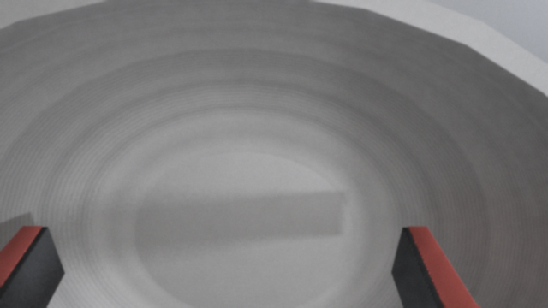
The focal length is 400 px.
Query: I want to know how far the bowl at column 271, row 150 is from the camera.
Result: 103 millimetres.
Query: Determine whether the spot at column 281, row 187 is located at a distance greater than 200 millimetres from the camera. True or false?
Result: False.
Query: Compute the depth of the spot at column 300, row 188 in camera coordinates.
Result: 109 millimetres.
